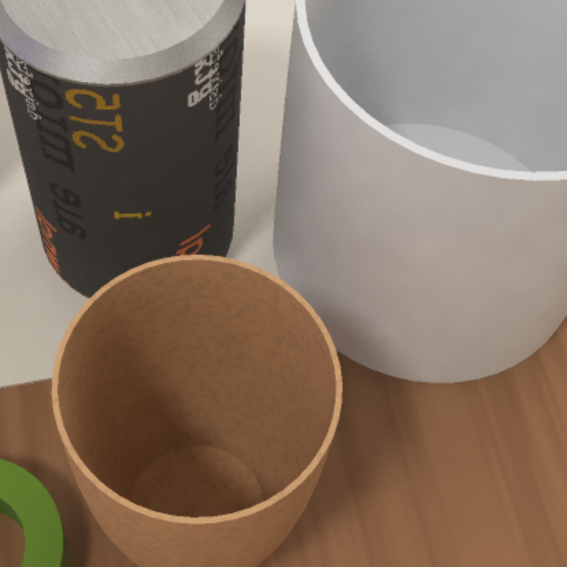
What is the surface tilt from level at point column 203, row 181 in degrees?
about 90 deg
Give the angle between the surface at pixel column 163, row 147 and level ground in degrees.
about 90 deg
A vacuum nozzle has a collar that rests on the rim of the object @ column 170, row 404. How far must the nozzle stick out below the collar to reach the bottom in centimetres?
about 9.5 cm
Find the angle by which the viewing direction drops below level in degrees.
about 61 deg
